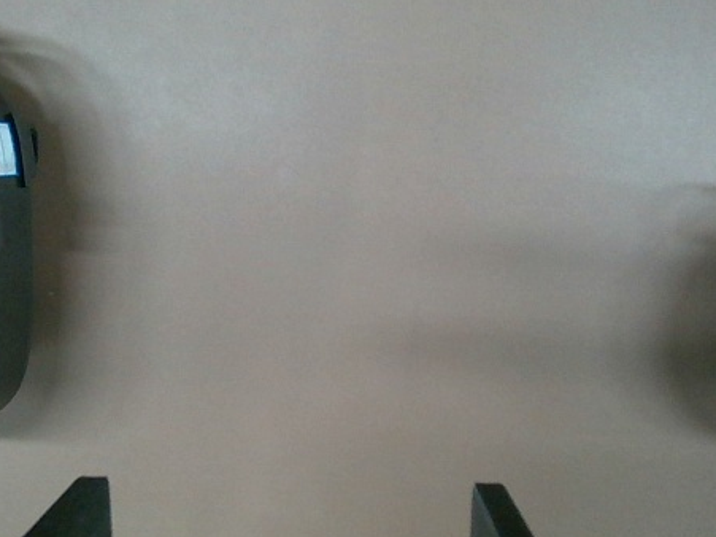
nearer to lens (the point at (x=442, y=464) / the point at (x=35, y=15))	The point at (x=35, y=15).
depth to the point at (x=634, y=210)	23.9 in.
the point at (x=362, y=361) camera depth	24.7 in.
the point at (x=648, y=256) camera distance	24.2 in.
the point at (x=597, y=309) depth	24.5 in.
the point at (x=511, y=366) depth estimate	24.9 in.
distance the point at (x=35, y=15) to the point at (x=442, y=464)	23.5 in.
